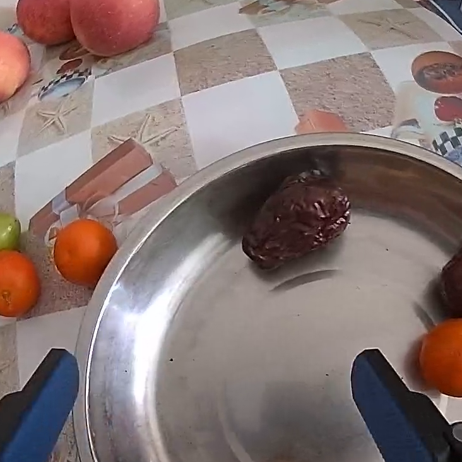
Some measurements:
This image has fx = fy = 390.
Determine the length of the dark wrinkled fruit seen at x=307, y=213. -> ~5.3 cm.
I want to know how far the small orange seen at x=457, y=355 is from the camera. -> ~13.5 cm.
How much jaw opening does the dark wrinkled fruit seen at x=307, y=213 require? -> ~3.4 cm.
What's the depth of the dark wrinkled fruit seen at x=307, y=213 in this frame? -> ~17.1 cm.
